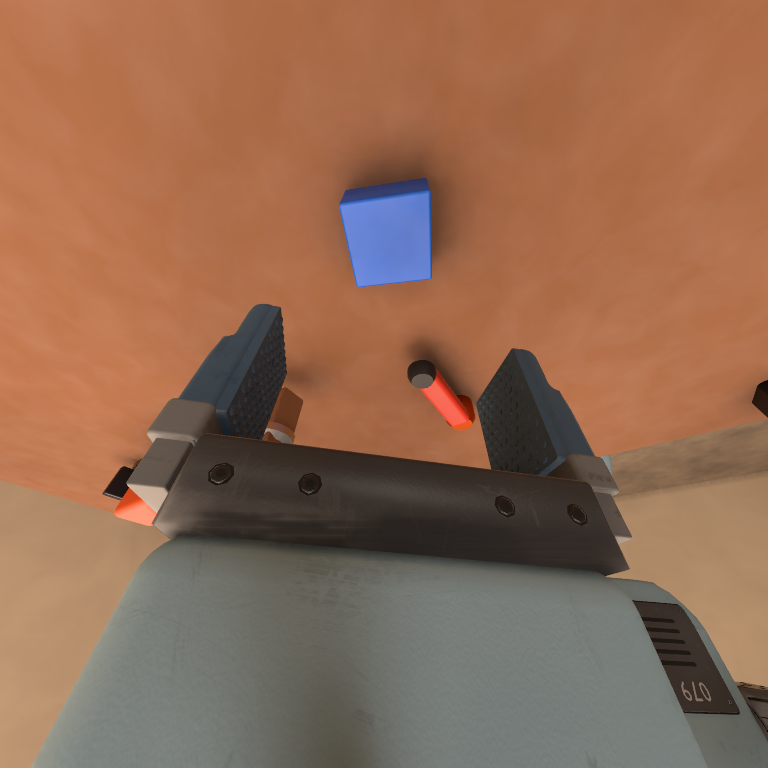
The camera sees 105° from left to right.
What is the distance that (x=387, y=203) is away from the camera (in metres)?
0.188

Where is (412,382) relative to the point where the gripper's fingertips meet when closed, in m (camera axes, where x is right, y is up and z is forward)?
(0.025, -0.009, 0.165)

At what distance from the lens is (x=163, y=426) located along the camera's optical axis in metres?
0.069

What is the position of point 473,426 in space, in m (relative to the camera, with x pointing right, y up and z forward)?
(0.128, -0.061, 0.416)

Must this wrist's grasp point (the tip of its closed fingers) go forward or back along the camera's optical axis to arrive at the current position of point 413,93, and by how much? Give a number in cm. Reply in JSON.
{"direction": "forward", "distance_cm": 4.3}

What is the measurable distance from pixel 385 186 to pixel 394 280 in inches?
2.44

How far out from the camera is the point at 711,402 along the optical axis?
0.362 m

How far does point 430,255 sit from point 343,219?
6.5cm

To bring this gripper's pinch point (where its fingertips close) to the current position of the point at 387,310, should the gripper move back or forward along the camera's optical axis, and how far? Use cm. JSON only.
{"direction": "forward", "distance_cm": 15.2}

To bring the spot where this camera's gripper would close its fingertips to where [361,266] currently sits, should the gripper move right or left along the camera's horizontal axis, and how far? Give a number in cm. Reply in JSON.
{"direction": "left", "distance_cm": 2.1}

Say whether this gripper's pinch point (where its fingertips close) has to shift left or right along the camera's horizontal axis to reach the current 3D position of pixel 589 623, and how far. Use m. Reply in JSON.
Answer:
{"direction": "right", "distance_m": 0.033}

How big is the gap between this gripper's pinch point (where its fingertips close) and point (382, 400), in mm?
252

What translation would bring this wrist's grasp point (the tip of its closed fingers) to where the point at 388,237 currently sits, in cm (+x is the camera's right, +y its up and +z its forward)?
(-0.1, 9.2, 7.2)

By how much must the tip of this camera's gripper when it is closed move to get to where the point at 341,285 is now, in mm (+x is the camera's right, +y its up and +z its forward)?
(-42, 80, 135)

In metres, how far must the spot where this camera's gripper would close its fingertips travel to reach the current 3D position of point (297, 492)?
0.082

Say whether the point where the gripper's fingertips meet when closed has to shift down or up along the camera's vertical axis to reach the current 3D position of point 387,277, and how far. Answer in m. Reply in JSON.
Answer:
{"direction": "up", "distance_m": 0.072}

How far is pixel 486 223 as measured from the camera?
22.4 centimetres

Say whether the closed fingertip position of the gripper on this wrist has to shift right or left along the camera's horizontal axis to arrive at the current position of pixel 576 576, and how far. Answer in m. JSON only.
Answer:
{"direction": "right", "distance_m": 0.035}

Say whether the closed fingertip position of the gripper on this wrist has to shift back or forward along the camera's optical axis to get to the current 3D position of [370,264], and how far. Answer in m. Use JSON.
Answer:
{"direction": "forward", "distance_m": 0.086}

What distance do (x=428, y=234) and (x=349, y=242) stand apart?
55 millimetres
